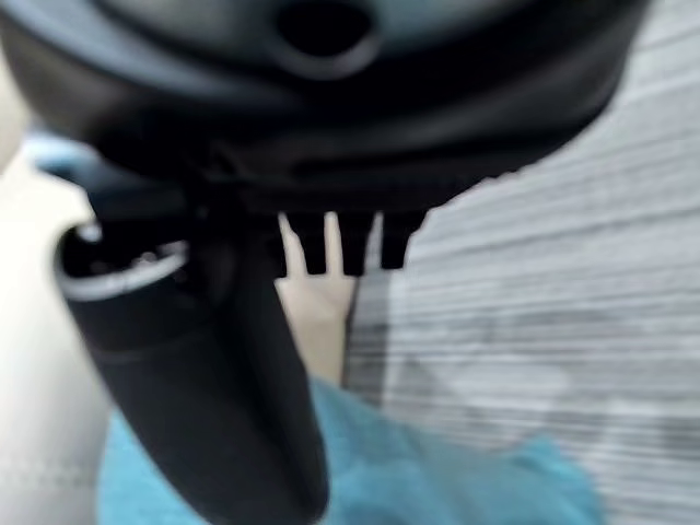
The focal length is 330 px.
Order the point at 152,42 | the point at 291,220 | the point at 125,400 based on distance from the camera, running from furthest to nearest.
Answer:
the point at 291,220, the point at 125,400, the point at 152,42

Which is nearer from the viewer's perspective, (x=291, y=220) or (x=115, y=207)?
(x=115, y=207)

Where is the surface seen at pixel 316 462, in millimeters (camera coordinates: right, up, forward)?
(-9, -52, 91)

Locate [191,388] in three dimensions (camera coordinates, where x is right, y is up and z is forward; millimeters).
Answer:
(-29, -21, 61)

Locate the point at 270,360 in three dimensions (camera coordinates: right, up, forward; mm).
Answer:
(-16, -18, 69)

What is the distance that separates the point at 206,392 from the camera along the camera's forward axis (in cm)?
6.2

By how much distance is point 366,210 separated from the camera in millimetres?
73

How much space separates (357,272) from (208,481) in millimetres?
100

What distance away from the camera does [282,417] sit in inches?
2.90

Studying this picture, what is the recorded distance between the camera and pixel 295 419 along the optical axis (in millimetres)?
78

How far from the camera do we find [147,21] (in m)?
0.038

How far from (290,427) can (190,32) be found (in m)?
0.074

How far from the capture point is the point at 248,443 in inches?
2.79

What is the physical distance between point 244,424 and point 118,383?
0.081 feet

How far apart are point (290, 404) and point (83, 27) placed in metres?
0.072

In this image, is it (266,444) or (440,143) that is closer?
(440,143)

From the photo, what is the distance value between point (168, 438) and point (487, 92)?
0.268 feet

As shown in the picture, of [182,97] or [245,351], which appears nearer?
[182,97]

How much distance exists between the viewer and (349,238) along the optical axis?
13.9cm

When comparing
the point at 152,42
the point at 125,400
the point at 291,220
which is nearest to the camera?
the point at 152,42

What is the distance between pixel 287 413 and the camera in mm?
75

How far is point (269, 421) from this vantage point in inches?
2.81
